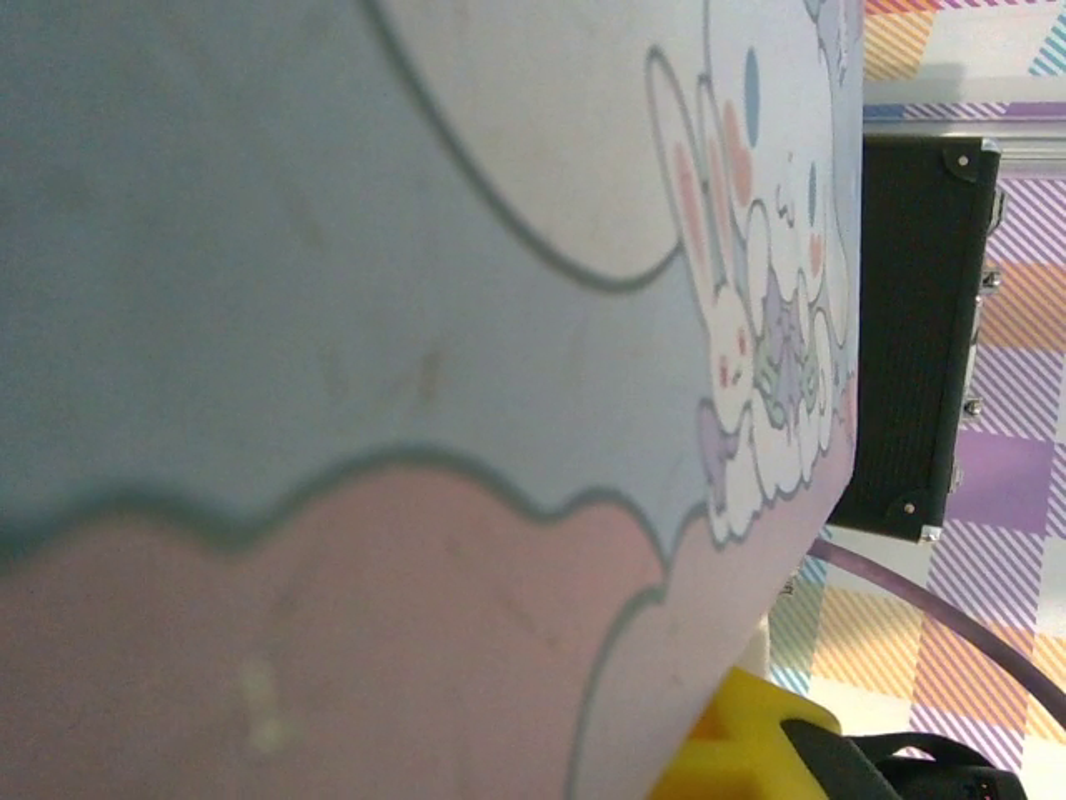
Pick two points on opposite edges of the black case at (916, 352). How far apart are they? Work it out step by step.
Actual span ≈ 29.3 cm
Opposite edges: (899, 539), (936, 138)
Span in the image = sqrt((936 - 899)^2 + (539 - 138)^2) = 403 px
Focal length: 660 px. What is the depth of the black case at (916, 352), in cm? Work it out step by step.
Depth = focal length * actual span / span in the image = 660 * 29.3 / 403 = 48.0 cm
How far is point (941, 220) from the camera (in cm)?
46.7
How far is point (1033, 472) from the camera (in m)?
0.605
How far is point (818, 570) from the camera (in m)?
0.650
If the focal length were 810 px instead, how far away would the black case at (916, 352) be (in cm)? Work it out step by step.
Depth = focal length * actual span / span in the image = 810 * 29.3 / 403 = 58.9 cm
